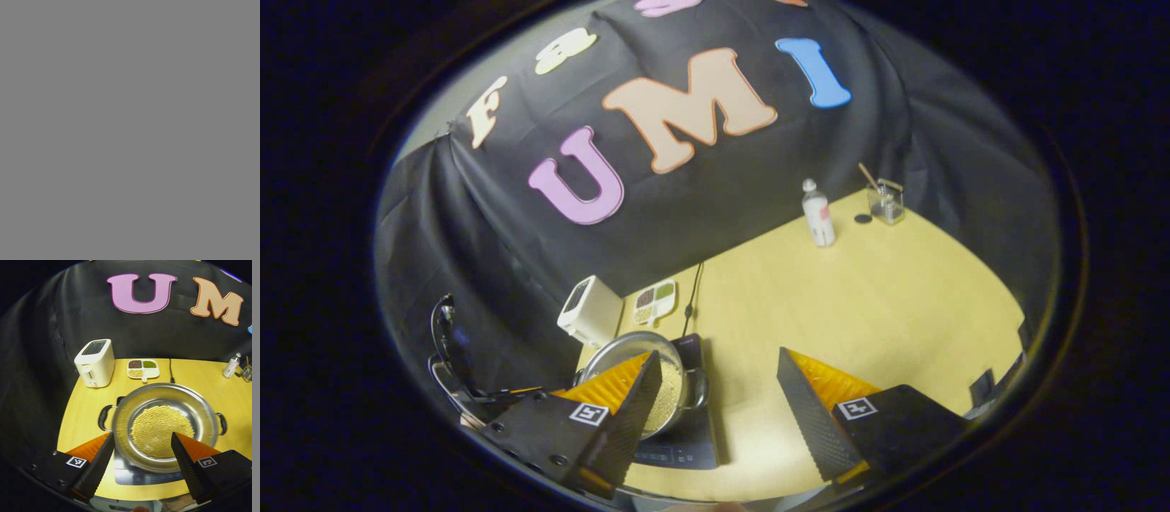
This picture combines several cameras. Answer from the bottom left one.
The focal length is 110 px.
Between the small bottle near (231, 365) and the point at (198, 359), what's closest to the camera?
The small bottle near (231, 365)
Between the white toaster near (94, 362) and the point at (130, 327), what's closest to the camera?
The white toaster near (94, 362)
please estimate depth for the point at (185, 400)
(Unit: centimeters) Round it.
~31 centimeters
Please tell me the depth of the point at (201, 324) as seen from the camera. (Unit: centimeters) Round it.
~40 centimeters
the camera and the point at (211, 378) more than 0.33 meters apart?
Yes
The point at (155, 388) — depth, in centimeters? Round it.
~33 centimeters
